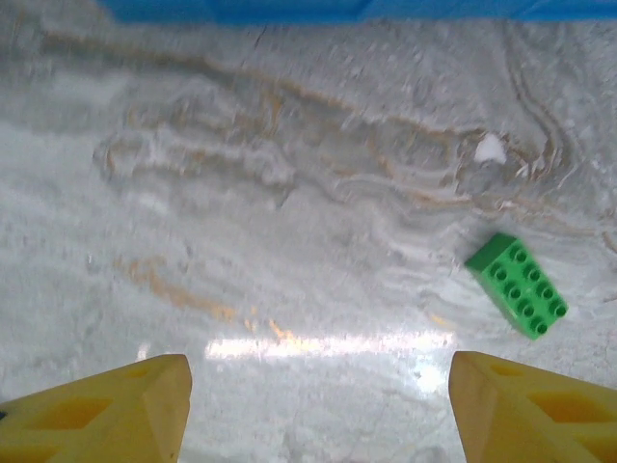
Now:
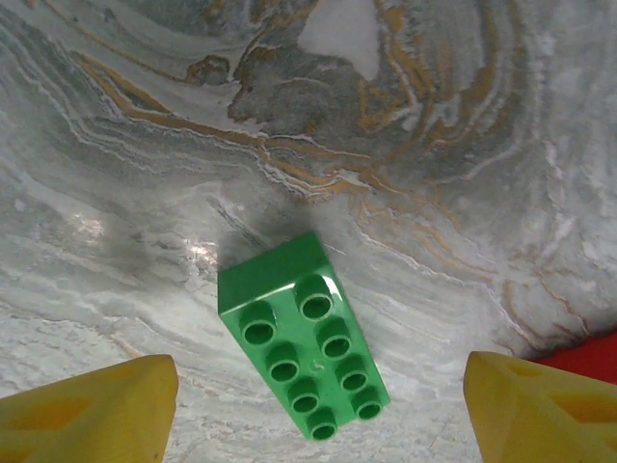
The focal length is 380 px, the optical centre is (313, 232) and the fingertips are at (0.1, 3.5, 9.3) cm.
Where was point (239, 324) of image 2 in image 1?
[490, 274]
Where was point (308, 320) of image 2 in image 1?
[519, 264]
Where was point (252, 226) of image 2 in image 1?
[473, 237]
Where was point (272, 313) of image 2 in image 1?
[502, 266]
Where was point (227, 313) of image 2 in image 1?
[483, 272]
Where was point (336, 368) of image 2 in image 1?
[537, 288]
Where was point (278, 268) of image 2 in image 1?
[495, 248]
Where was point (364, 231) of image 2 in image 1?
[522, 226]
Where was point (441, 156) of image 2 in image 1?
[543, 182]
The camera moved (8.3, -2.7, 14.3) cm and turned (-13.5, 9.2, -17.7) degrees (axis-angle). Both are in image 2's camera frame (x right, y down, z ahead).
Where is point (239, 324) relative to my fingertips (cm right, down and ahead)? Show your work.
In image 1: (490, 274)
Lens distortion: small
With the camera's turn undone = (490, 274) rotated by (13.5, -9.2, 17.7) degrees = (413, 225)
Shift in x = 413 - 239 = 174 px
Pixels from centre = 413 - 313 = 100 px
Depth = (focal length * move right - pixels from centre * move ahead) / shift = (380 * 8.3 - 100 * 14.3) / 174 = (3154 - 1430) / 174 = 1724 / 174 = 9.9 cm
Right of the camera = (x - centre x) * depth / focal length = (239 - 313) * 9.9 / 380 = -1.9 cm
Down from the camera = (y - centre y) * depth / focal length = (324 - 232) * 9.9 / 380 = 2.4 cm
Offset = (right, down, depth) - fingertips = (-1.9, 2.4, 9.9) - (0.1, 3.5, 9.3) = (-2.0, -1.1, 0.6) cm
Is that point where the fingertips would close? maybe
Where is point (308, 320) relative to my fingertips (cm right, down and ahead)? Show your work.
In image 1: (519, 264)
Lens distortion: small
With the camera's turn undone = (519, 264) rotated by (13.5, -9.2, 17.7) degrees = (441, 224)
Shift in x = 441 - 308 = 133 px
Pixels from centre = 441 - 313 = 128 px
Depth = (focal length * move right - pixels from centre * move ahead) / shift = (380 * 8.3 - 128 * 14.3) / 133 = (3154 - 1830.4) / 133 = 1323.6 / 133 = 10.0 cm
Right of the camera = (x - centre x) * depth / focal length = (308 - 313) * 10.0 / 380 = -0.1 cm
Down from the camera = (y - centre y) * depth / focal length = (320 - 232) * 10.0 / 380 = 2.3 cm
Offset = (right, down, depth) - fingertips = (-0.1, 2.3, 10.0) - (0.1, 3.5, 9.3) = (-0.2, -1.2, 0.7) cm
Is that point where the fingertips would close? maybe
